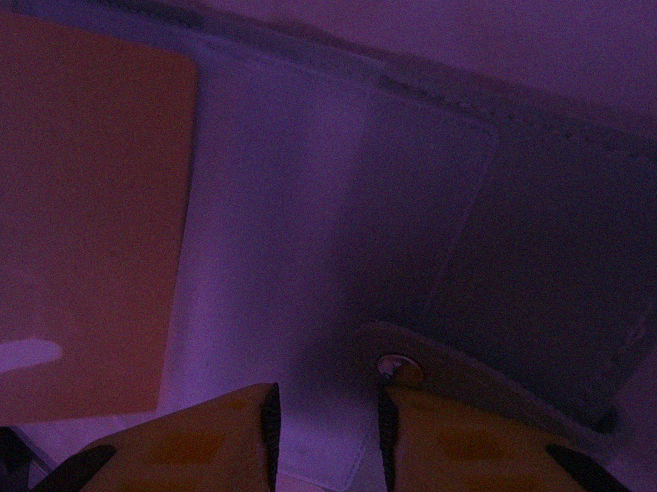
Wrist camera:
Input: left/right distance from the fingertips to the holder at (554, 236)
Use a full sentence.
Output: Laterally, the holder at (554, 236) lies away from the gripper tips by 3.6 cm right.
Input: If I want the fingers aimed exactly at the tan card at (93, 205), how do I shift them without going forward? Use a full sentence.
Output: Pointing the fingers straight at the tan card at (93, 205) calls for a shift of 5.2 cm left and 4.3 cm up.
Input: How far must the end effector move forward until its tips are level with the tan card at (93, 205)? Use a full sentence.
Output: The forward distance from the fingertips along the tool axis to the tan card at (93, 205) is 1.5 cm.
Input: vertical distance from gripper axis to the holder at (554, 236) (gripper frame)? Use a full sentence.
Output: Looking through the wrist camera, the vertical separation between the gripper's forward line and the holder at (554, 236) is 4.6 cm up.
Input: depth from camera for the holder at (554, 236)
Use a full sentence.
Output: Judging by eye, the holder at (554, 236) is 6.6 cm from the camera.
